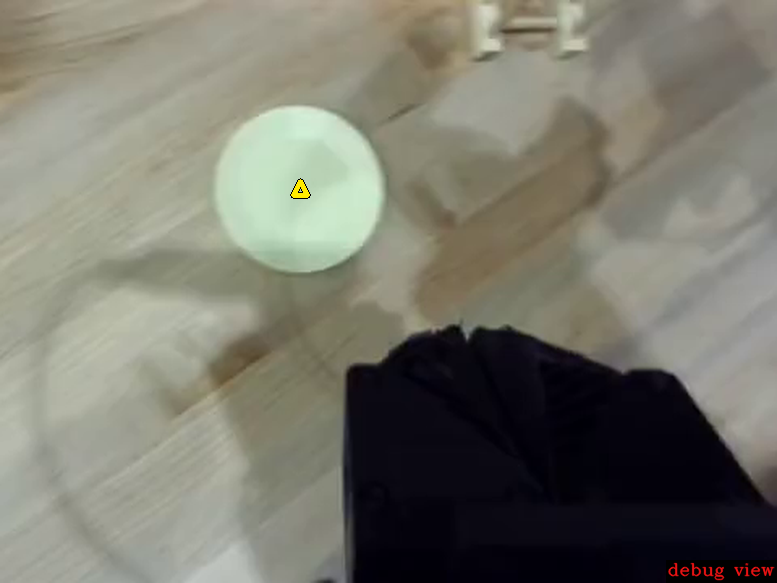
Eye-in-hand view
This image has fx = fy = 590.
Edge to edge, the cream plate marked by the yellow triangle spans 12 cm.
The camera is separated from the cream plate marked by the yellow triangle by 41 cm.
